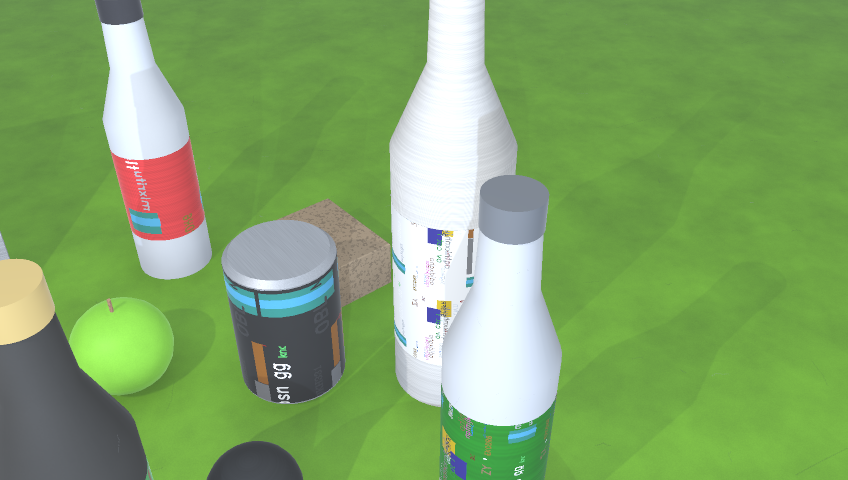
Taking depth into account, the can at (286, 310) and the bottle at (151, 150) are 188 mm apart.
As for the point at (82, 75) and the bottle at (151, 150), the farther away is the point at (82, 75).
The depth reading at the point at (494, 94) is 445 mm.
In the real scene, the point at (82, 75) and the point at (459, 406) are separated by 800 mm, point to point.
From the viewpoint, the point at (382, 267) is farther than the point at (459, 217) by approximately 188 mm.
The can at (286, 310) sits 496 mm from the camera.
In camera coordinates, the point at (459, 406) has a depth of 392 mm.
